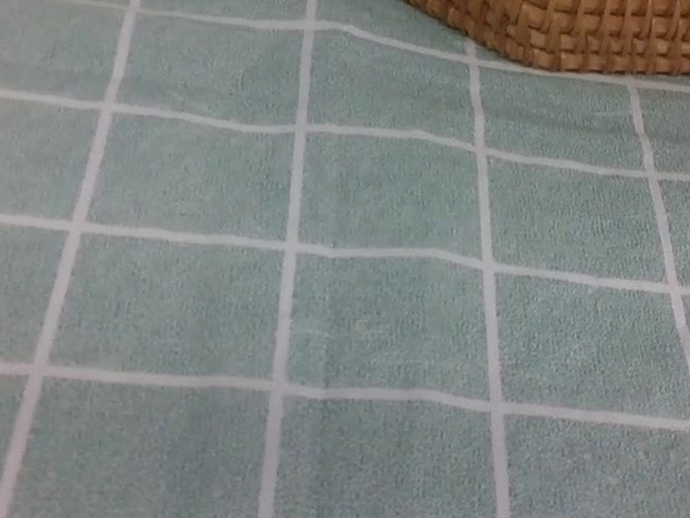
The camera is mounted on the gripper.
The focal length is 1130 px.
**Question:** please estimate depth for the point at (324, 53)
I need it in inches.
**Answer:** ~12.5 in

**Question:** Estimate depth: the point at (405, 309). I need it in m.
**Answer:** ~0.258 m

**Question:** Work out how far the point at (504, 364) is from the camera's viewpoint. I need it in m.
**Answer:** ~0.252 m

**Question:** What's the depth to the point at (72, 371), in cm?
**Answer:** ~23.5 cm

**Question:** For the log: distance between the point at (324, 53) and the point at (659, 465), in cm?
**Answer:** ~14.7 cm

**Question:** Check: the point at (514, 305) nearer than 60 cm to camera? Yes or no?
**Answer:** yes

